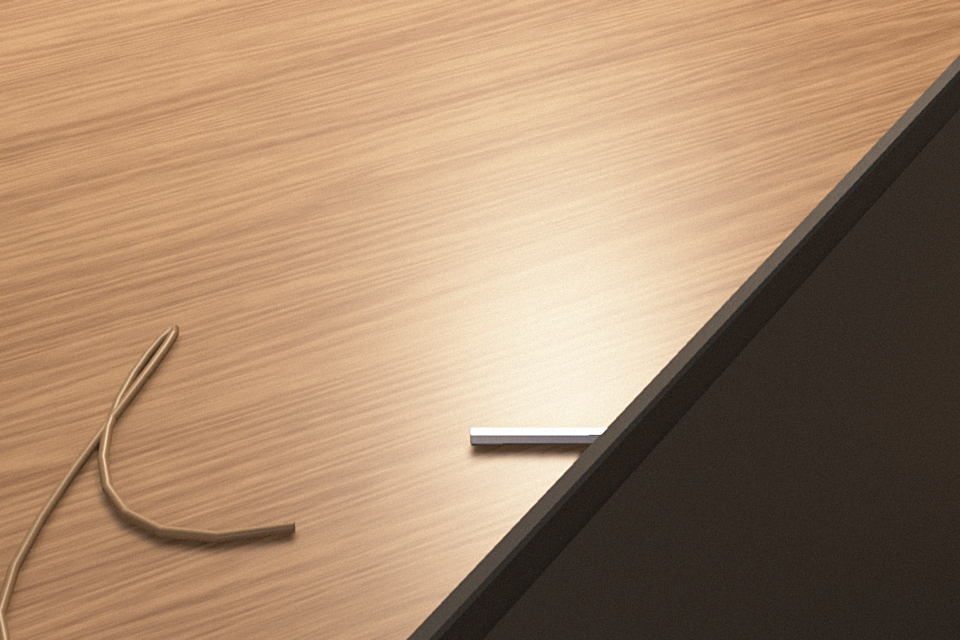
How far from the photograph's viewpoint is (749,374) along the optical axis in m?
0.39

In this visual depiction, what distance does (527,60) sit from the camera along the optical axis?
0.90 metres

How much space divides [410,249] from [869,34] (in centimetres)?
33.9

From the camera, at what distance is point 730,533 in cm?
37.6

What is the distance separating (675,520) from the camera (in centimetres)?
36.1

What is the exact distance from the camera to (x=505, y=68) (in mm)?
894

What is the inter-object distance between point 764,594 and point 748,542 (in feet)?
0.05

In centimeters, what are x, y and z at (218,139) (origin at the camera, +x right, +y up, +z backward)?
(-14.9, 10.3, -84.8)

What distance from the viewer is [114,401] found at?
66.1 centimetres

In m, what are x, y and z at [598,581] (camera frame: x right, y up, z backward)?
(0.027, -0.060, -0.340)

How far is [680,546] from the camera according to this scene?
1.187 feet

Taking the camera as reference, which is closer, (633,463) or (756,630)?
(633,463)

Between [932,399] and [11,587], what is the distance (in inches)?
13.81

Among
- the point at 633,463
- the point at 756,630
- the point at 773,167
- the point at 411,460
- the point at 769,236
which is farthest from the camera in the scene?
the point at 773,167

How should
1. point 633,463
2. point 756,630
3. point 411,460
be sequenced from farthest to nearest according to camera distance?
point 411,460 > point 756,630 > point 633,463

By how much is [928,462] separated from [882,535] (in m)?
0.03

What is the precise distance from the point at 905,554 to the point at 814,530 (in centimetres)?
4.9

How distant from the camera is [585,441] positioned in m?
0.62

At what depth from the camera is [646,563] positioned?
352 millimetres

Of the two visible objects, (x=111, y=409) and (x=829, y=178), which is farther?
(x=829, y=178)

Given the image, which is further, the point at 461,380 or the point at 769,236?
the point at 769,236

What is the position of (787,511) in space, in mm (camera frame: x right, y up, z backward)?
(81, -51, -395)

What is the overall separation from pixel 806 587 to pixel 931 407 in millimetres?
85
